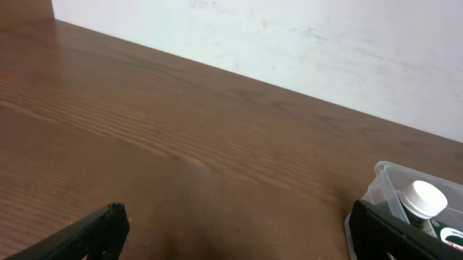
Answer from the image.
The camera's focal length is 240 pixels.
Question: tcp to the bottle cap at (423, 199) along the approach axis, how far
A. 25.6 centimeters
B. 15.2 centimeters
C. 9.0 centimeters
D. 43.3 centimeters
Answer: C

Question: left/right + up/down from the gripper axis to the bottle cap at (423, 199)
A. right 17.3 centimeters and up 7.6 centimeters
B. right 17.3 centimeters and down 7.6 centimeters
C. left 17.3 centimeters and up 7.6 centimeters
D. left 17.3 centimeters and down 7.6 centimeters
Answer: B

